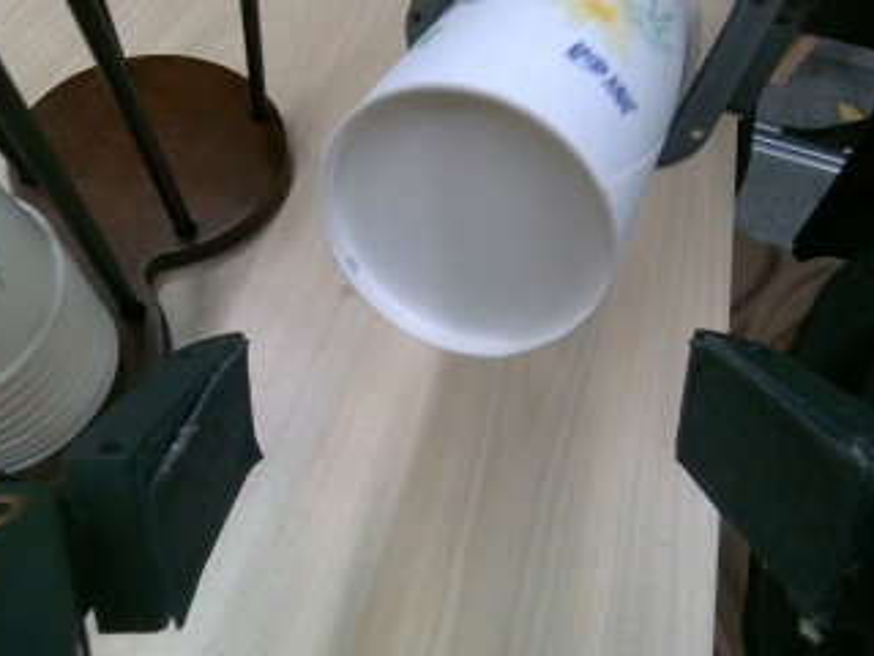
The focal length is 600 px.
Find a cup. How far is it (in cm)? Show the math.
Pixel: (492, 154)
Edges: (359, 104), (640, 200)
Size in pixels = sqrt((640 - 359)**2 + (200 - 104)**2) = 297 px
Actual size ~ 4.8 cm
Depth = focal length * actual size / size in pixels = 600 * 4.8 / 297 = 9.7 cm
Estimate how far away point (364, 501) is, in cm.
19.4
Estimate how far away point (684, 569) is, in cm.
19.5
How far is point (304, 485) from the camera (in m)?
0.19
